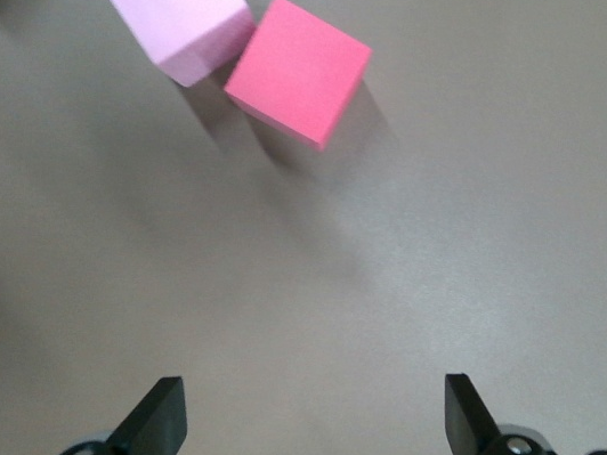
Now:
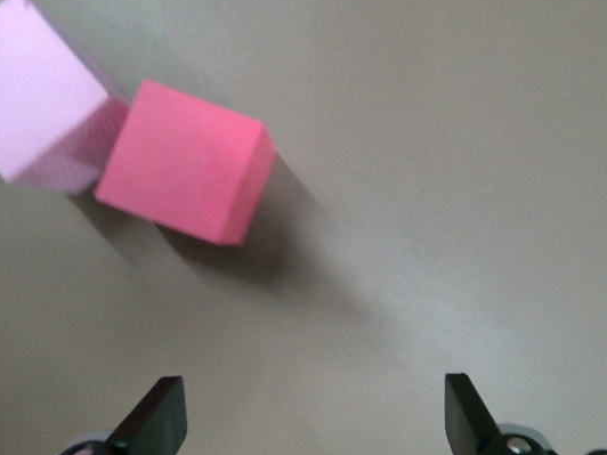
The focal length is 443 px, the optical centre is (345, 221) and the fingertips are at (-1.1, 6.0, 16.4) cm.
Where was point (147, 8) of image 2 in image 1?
out of view
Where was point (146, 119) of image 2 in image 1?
[275, 30]
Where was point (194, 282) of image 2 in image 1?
[276, 179]
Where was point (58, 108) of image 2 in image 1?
[203, 10]
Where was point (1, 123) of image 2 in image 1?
[156, 16]
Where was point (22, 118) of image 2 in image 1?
[173, 13]
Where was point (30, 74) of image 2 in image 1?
out of view
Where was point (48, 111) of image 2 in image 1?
[195, 10]
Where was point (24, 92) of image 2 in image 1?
out of view
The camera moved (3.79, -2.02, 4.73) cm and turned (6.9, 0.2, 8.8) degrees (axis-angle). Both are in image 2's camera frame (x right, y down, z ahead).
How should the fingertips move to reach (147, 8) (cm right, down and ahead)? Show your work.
Same point in image 1: out of view, so can't triangulate
Depth by eye ≈ 25.9 cm
Right of the camera ≈ -11.7 cm
Down from the camera ≈ -12.6 cm
From the fingertips = (right, down, depth) - fingertips = (-11.7, -12.6, 25.9) - (-1.1, 6.0, 16.4) = (-10.6, -18.6, 9.5) cm
Between the fingers? no
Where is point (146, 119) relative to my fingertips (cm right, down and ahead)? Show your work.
Same point in image 1: (275, 30)
Lens distortion: small
Without the rotation = (275, 30) rotated by (-6.9, -0.2, -8.8) degrees = (253, 102)
Shift in x = 253 - 146 = 107 px
Pixels from centre = 253 - 345 = -92 px
Depth = (focal length * move right - pixels from centre * move ahead) / shift = (443 * 3.79 - (-92) * 4.73) / 107 = (1678.97 - (-435.16)) / 107 = 2114.13 / 107 = 19.8 cm
Right of the camera = (x - centre x) * depth / focal length = (146 - 345) * 19.8 / 443 = -8.9 cm
Down from the camera = (y - centre y) * depth / focal length = (119 - 221) * 19.8 / 443 = -4.6 cm
From the fingertips = (right, down, depth) - fingertips = (-8.9, -4.6, 19.8) - (-1.1, 6.0, 16.4) = (-7.8, -10.6, 3.4) cm
Between the fingers? no
